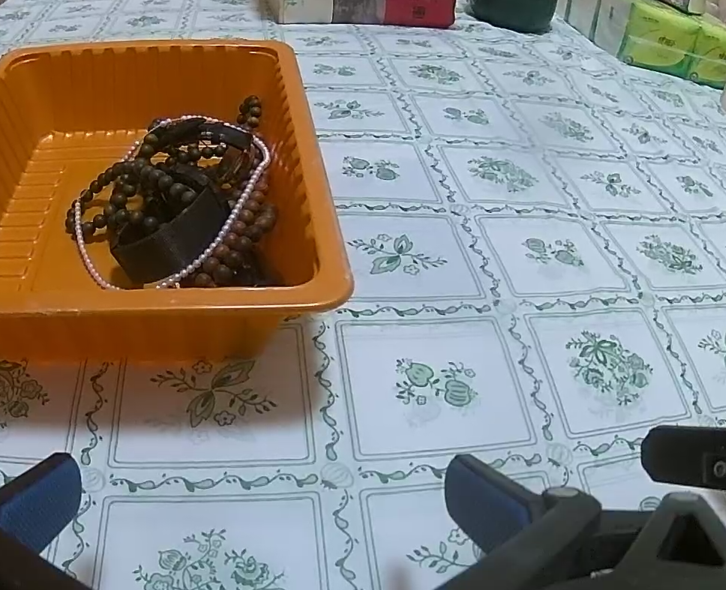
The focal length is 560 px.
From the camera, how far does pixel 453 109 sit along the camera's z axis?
17.99 inches

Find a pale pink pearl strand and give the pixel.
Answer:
[250,189]

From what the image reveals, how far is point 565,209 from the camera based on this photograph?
37.1 centimetres

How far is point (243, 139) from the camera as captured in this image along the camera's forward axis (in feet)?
0.99

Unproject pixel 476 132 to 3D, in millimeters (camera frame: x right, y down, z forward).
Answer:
(94, -130, 432)

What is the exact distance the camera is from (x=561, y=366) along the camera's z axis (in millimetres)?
267

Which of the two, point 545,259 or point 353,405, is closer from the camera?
point 353,405

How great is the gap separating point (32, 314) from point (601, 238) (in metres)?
0.33

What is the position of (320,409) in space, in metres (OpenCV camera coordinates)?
(-0.017, 0.048, 0.233)

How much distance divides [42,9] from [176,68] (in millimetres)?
440

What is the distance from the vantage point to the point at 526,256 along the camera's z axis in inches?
12.82

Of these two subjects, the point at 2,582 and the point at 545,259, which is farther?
the point at 545,259

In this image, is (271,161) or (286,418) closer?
(286,418)

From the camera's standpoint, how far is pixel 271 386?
23.8cm

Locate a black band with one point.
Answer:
(166, 238)

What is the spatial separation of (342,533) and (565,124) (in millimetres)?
417

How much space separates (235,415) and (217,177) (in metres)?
0.13

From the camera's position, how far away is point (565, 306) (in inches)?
11.74

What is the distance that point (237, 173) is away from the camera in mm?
289

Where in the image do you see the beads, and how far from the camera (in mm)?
(144, 199), 267 mm
